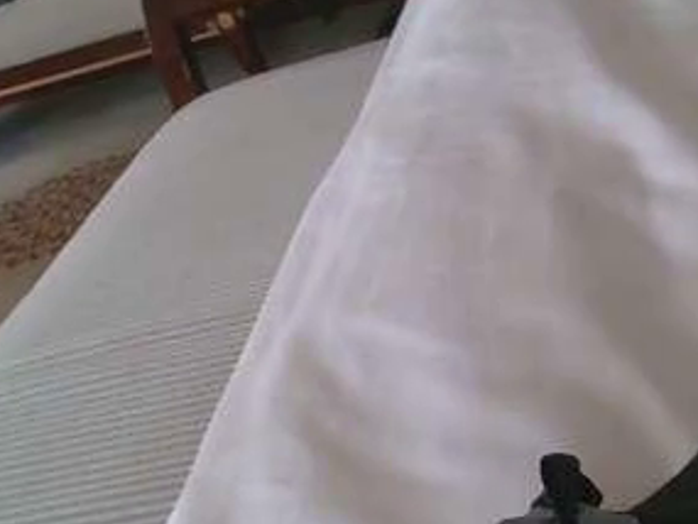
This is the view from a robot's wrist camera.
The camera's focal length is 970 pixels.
Euclidean the point at (x=686, y=363)–the point at (x=253, y=481) (centimetres): 14.5
measured depth of the point at (x=20, y=449) (centimetres): 74.9
the point at (x=686, y=363) observed depth (centimetres): 27.9
farther item, the point at (x=167, y=67) vs the point at (x=253, y=481): point at (x=167, y=67)
d(the point at (x=135, y=187), the point at (x=672, y=59)) (centimetres): 79.6
camera depth of the point at (x=135, y=187) (centimetres): 116.2
the point at (x=672, y=59) depth (centimetres): 47.4
